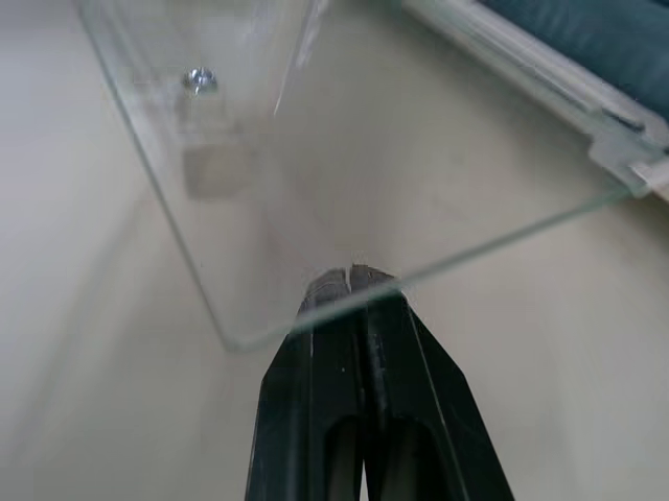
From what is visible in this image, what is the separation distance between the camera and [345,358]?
0.064 m

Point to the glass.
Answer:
[315,157]

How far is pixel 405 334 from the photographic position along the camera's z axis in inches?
2.67

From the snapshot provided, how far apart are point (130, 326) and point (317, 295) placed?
8.6 centimetres

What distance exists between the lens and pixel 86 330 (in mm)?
132

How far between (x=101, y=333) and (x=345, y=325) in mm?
98

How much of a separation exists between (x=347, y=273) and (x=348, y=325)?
1.2 centimetres

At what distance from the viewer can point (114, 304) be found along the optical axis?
0.137m

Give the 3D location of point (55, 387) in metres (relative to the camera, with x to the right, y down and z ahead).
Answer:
(-0.082, 0.041, 0.122)

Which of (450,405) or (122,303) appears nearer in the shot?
(450,405)

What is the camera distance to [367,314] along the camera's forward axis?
2.80 inches

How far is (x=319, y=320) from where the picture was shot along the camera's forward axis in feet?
0.227

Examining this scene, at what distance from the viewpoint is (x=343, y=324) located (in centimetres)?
7.0

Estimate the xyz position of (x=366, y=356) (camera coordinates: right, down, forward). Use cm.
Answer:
(0.6, 1.7, 6.6)

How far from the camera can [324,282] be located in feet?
0.256

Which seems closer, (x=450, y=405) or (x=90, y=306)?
(x=450, y=405)
